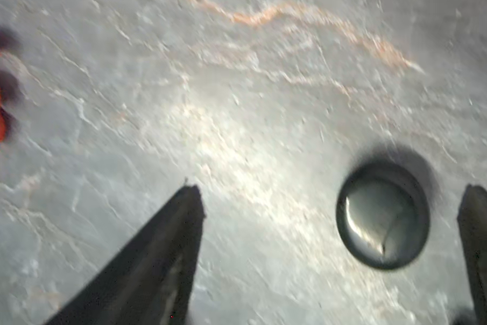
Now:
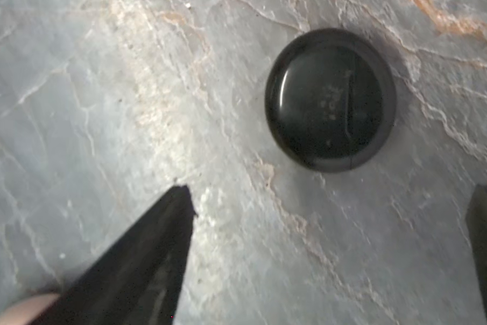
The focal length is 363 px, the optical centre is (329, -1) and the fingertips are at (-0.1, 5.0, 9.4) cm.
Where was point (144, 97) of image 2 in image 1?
[127, 169]
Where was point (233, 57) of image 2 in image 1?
[159, 118]
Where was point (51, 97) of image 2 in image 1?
[86, 199]
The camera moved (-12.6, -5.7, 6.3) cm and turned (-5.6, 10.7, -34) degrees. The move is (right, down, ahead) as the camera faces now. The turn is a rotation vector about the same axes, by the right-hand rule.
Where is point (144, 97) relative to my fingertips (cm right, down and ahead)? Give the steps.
Same point in image 1: (127, 169)
Lens distortion: small
With the camera's turn undone = (127, 169) rotated by (5.6, -10.7, 34) degrees = (-26, -27)
Parallax in x = -26 - 144 = -170 px
Pixels from centre = -26 - 329 = -355 px
Depth = (focal length × move right - pixels from centre × move ahead) / parallax = (363 × (-12.6) - (-355) × 6.3) / (-170) = (-4573.8 - (-2236.5)) / (-170) = -2337.3 / (-170) = 13.7 cm
Right of the camera ≈ -7.0 cm
Down from the camera ≈ 3.5 cm
From the fingertips = (right, down, depth) - fingertips = (-7.0, 3.5, 13.7) - (-0.1, 5.0, 9.4) = (-6.9, -1.5, 4.3) cm
If I closed now, would that point be between the fingertips? no
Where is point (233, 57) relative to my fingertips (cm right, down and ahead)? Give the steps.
Same point in image 1: (159, 118)
Lens distortion: small
With the camera's turn undone = (159, 118) rotated by (5.6, -10.7, 34) degrees = (41, -54)
Parallax in x = 41 - 233 = -192 px
Pixels from centre = 41 - 329 = -288 px
Depth = (focal length × move right - pixels from centre × move ahead) / parallax = (363 × (-12.6) - (-288) × 6.3) / (-192) = (-4573.8 - (-1814.4)) / (-192) = -2759.4 / (-192) = 14.4 cm
Right of the camera = (x - centre x) × depth / focal length = (233 - 329) × 14.4 / 363 = -3.8 cm
Down from the camera = (y - centre y) × depth / focal length = (57 - (-1)) × 14.4 / 363 = 2.3 cm
From the fingertips = (right, down, depth) - fingertips = (-3.8, 2.3, 14.4) - (-0.1, 5.0, 9.4) = (-3.7, -2.7, 5.0) cm
If I closed now, would that point be between the fingertips? no
